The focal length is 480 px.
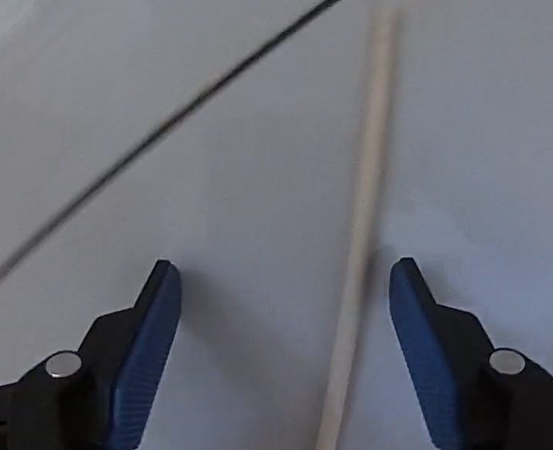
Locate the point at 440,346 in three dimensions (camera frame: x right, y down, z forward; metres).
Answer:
(0.032, 0.025, 0.089)

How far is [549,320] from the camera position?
0.134m

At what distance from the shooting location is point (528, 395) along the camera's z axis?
6.7 centimetres

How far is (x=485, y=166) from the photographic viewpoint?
0.131 m

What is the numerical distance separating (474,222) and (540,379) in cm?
6.9

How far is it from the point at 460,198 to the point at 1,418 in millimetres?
126

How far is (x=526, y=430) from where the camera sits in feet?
0.197

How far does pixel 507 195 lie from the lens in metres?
0.132

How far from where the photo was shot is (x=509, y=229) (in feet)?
0.436

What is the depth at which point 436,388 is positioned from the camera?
0.277 feet

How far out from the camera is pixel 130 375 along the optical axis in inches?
3.13

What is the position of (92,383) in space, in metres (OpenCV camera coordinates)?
(-0.030, 0.027, 0.073)

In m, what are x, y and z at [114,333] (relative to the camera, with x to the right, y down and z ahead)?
(-0.031, 0.021, 0.086)

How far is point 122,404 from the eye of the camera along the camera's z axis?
72 millimetres
